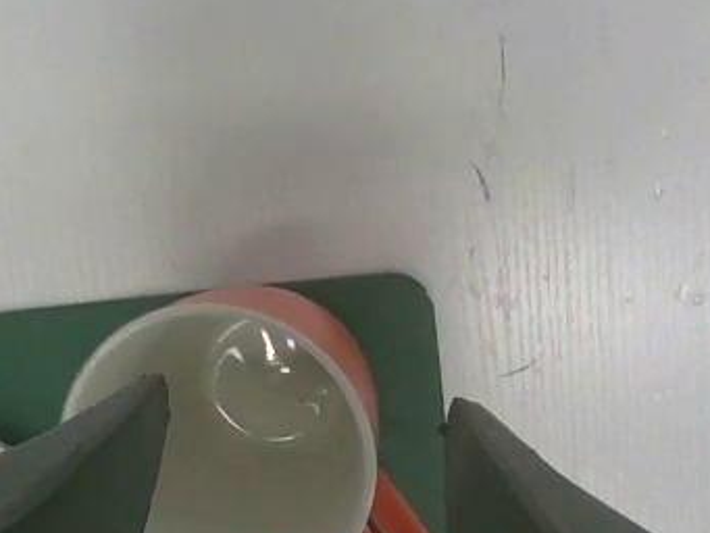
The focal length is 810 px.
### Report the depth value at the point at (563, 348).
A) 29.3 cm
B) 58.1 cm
A

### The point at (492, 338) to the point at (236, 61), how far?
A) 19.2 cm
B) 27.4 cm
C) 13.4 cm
C

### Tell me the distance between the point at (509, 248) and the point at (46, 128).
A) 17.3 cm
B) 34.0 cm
A

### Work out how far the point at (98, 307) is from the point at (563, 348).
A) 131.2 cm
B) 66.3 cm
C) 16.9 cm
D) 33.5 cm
C

